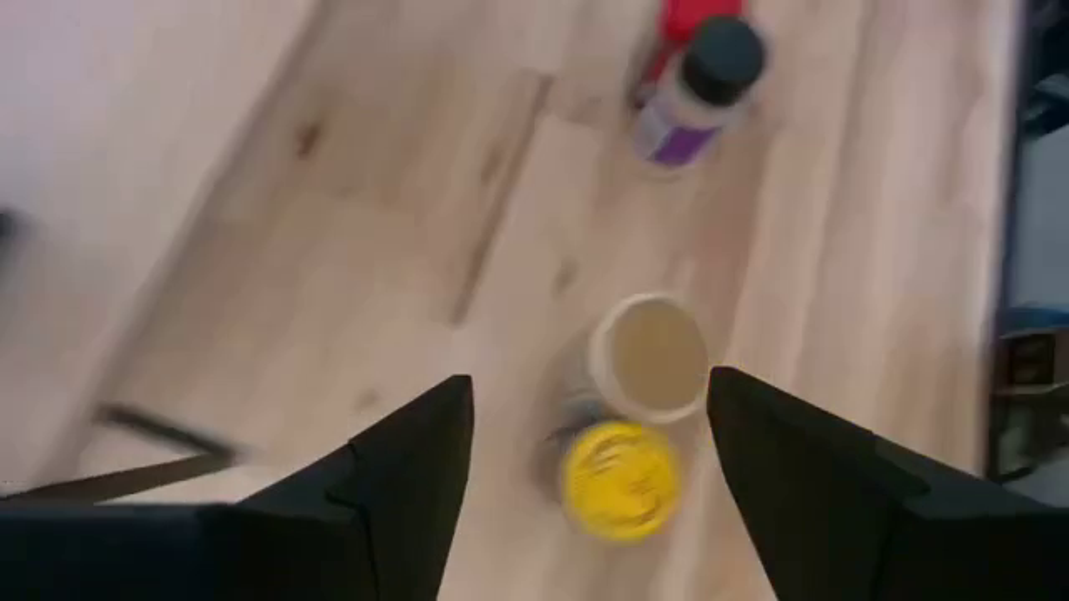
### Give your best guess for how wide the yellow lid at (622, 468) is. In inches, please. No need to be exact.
approximately 2 in

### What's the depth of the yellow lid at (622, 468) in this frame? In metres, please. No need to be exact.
approximately 0.23 m

